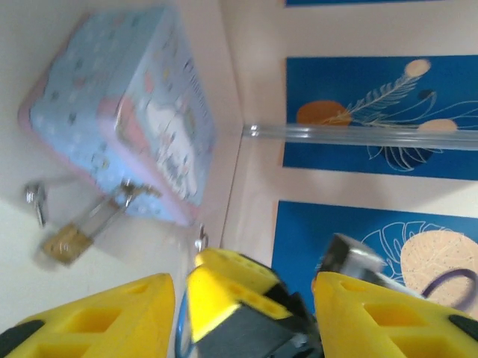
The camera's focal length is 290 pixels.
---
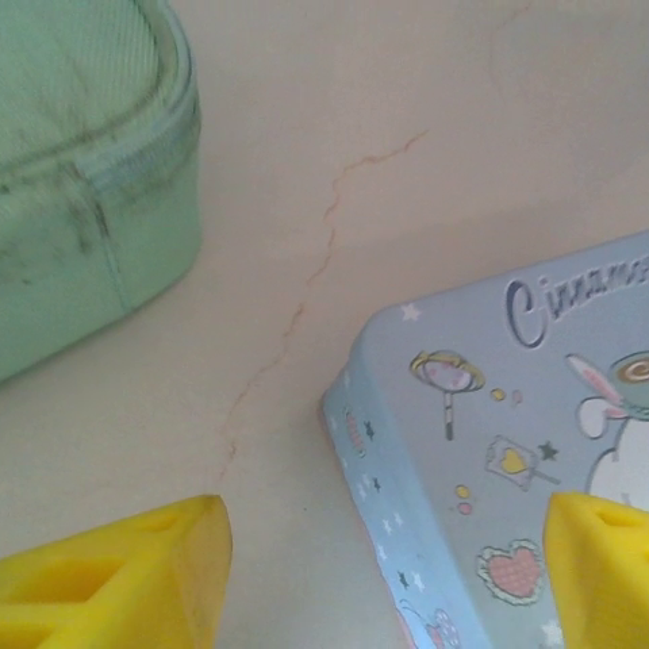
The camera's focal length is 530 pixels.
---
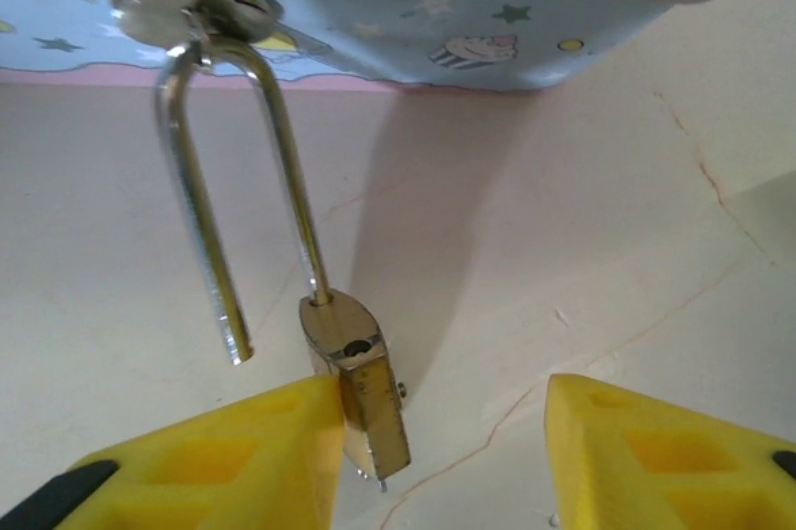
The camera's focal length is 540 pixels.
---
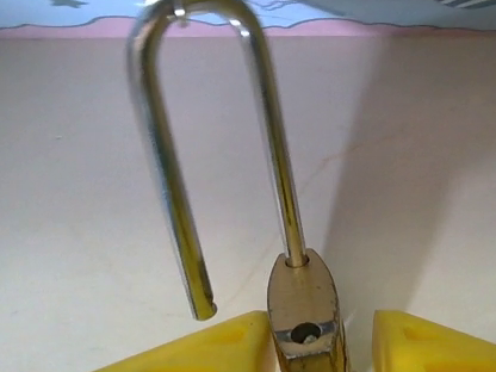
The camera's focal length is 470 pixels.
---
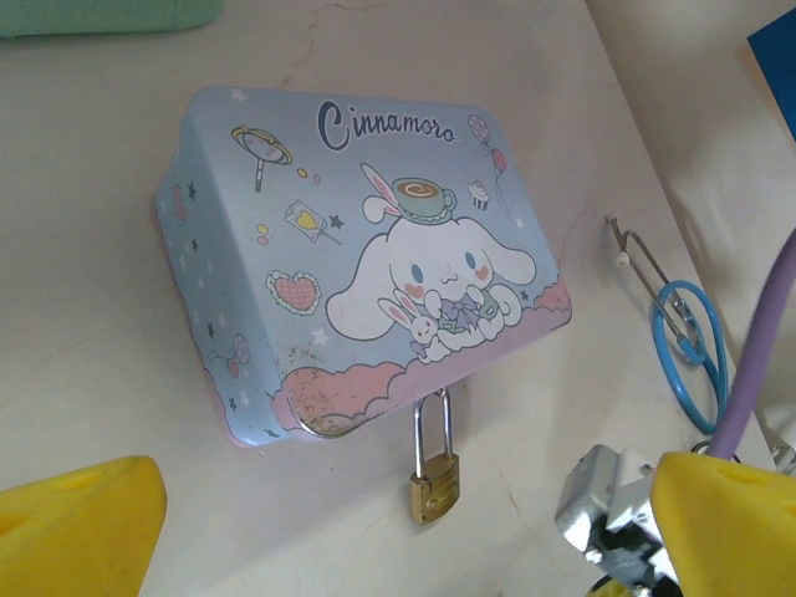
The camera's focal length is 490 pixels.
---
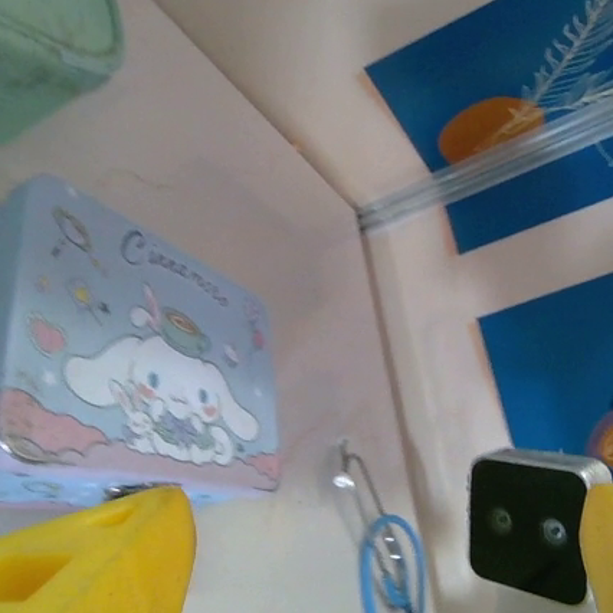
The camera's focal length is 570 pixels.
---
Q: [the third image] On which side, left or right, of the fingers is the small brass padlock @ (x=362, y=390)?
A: Left.
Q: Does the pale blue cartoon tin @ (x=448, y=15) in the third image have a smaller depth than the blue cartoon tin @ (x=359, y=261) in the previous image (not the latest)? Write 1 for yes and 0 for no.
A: 1
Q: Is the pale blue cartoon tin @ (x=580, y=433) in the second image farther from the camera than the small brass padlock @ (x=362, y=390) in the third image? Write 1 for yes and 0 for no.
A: 1
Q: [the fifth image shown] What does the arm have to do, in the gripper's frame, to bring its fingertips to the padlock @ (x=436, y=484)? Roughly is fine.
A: Right: 16 millimetres, down: 114 millimetres and forward: 107 millimetres.
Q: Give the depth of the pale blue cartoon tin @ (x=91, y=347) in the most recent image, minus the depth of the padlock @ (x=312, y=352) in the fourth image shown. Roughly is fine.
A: 163 millimetres.
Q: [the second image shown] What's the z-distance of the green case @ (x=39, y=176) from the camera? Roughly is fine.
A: ~128 millimetres.
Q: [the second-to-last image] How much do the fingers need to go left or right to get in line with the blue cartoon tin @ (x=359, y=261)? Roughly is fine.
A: Left: 17 millimetres.
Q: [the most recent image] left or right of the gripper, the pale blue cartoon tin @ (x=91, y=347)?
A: Left.
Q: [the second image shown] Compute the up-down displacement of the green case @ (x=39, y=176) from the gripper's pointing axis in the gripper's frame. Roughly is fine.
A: Up: 49 millimetres.
